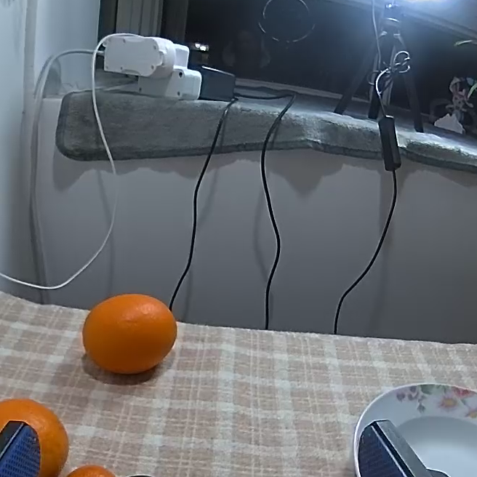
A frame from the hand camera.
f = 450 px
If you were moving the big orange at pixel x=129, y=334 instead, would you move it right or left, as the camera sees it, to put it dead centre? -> Right.
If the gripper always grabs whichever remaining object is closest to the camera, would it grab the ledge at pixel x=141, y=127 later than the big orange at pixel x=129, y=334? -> Yes.
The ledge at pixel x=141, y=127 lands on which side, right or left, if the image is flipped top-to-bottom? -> Left.
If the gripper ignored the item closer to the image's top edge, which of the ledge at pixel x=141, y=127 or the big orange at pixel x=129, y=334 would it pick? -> The big orange.
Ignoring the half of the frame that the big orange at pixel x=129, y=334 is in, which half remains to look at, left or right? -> Right.
